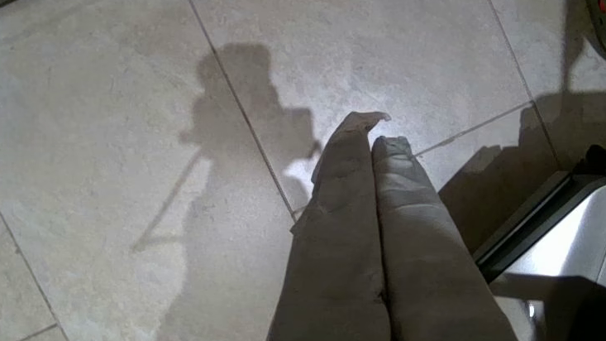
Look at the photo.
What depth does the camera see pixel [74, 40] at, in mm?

about 735 millimeters

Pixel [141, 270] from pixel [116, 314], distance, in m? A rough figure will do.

about 0.08 meters

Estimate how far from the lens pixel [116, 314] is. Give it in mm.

about 770 millimeters

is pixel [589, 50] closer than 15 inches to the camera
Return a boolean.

false

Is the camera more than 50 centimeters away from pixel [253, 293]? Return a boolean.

true

